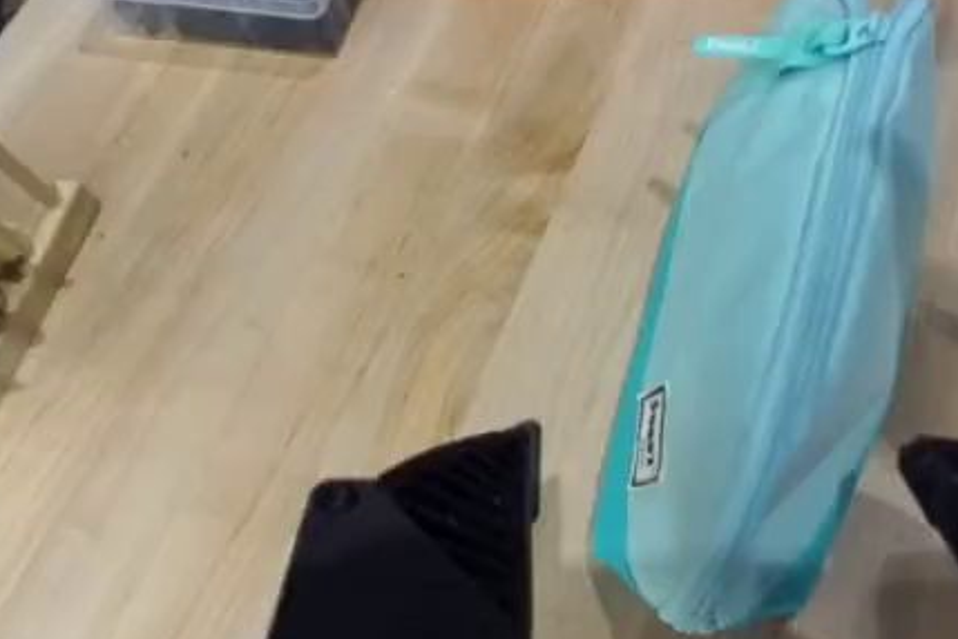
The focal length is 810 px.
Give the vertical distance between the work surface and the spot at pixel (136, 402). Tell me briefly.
Its height is 0 millimetres.
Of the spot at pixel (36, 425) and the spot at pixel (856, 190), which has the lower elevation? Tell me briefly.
The spot at pixel (36, 425) is lower.
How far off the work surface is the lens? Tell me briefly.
It's 295 millimetres up.
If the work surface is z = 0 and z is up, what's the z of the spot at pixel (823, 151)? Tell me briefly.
Its height is 84 millimetres.
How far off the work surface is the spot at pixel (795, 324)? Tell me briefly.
Its height is 82 millimetres.
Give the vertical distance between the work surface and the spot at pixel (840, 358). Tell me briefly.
Its height is 73 millimetres.
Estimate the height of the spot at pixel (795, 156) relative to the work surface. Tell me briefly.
It's 79 millimetres up.
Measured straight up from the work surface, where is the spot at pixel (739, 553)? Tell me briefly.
It's 59 millimetres up.
